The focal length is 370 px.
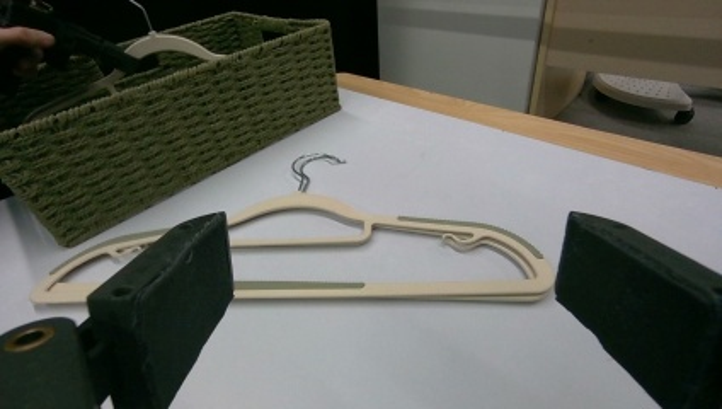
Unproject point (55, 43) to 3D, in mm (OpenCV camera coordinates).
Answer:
(-339, -179, 409)

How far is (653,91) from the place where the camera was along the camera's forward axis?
5.019ft

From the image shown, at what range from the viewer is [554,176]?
0.364m

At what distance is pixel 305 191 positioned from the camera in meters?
0.394

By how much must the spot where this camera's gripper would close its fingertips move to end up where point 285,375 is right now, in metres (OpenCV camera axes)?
(-0.057, 0.103, 0.123)

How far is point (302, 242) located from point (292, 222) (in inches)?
1.38

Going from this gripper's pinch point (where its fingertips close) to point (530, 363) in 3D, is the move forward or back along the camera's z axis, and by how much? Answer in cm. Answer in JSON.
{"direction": "forward", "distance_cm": 11.0}

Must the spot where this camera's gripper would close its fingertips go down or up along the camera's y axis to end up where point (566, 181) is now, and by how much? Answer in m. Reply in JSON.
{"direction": "up", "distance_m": 0.028}

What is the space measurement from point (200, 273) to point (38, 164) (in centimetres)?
35.1

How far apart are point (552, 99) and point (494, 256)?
1530 mm

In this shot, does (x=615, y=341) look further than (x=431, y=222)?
No

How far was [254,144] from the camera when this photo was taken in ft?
1.527

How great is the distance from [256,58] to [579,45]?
49.74 inches

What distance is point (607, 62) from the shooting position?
122.8cm

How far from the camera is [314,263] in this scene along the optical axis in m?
0.311

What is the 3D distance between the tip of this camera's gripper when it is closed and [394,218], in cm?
22.7

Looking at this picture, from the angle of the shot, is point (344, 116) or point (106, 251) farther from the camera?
point (344, 116)

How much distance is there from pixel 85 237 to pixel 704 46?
150.7cm

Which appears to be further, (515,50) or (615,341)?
(515,50)

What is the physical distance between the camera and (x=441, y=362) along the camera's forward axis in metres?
0.230

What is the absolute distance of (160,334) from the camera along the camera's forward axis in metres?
0.066

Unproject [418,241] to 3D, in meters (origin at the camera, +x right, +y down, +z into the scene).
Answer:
(0.049, 0.032, 0.317)

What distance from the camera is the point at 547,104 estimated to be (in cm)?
153.7

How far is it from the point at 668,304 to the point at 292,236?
0.299 metres

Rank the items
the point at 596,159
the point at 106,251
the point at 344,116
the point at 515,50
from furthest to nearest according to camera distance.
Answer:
the point at 515,50 > the point at 344,116 > the point at 596,159 > the point at 106,251

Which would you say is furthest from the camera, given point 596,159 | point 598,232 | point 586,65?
point 586,65

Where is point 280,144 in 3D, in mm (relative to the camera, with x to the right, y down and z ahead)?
(-105, -79, 485)
